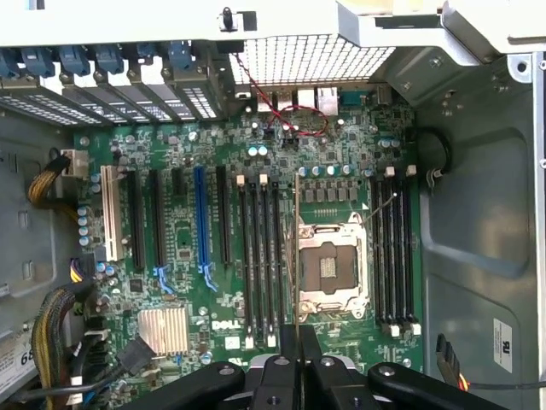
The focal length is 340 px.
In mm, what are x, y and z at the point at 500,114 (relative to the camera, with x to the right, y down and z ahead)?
(139, -58, 202)

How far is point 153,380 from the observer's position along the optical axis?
32.2 cm

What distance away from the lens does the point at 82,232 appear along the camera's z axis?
1.007ft

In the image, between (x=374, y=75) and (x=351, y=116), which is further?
(x=351, y=116)

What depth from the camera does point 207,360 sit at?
32.2 centimetres

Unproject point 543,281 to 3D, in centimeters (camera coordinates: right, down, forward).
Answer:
(14.2, 3.8, 17.4)

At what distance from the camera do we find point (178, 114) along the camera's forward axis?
0.291m

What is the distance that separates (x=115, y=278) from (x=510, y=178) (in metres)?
0.326

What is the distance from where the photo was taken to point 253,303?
1.053ft

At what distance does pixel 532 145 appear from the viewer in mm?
175

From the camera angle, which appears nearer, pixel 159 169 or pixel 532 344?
pixel 532 344

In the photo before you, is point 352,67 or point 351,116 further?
point 351,116

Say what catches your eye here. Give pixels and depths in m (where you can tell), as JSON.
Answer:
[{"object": "ram", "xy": [298, 257]}, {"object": "silver heat sink", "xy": [163, 330], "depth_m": 0.317}]

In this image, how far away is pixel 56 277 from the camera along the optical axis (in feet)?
0.945

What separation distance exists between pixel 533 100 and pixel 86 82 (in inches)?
10.06

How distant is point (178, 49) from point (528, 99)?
0.193 meters

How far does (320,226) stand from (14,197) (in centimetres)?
24.9

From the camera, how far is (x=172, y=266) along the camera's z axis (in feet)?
1.049
